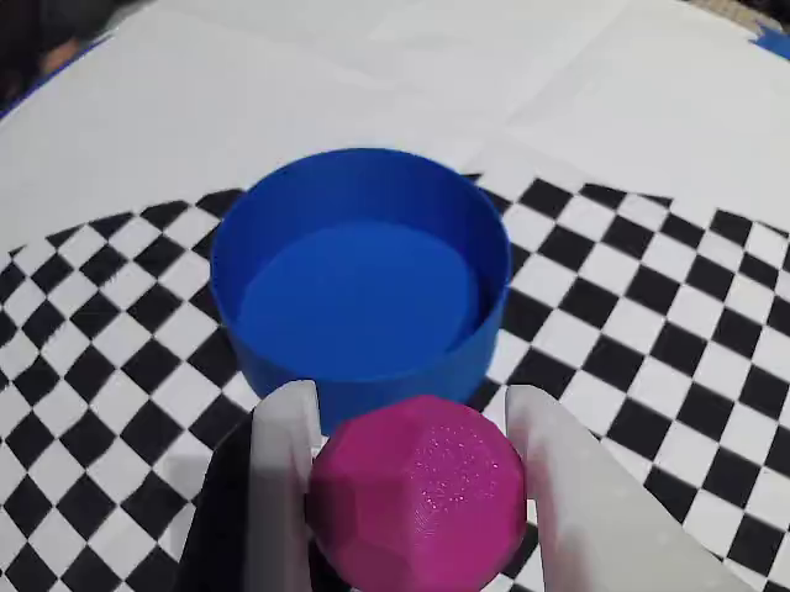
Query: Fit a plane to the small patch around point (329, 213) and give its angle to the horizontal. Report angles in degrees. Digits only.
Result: 87
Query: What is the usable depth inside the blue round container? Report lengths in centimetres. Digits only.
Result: 4
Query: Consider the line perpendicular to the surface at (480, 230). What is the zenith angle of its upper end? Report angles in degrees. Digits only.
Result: 87
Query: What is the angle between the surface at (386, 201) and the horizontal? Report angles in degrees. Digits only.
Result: 89
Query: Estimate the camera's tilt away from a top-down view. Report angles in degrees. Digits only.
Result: 38
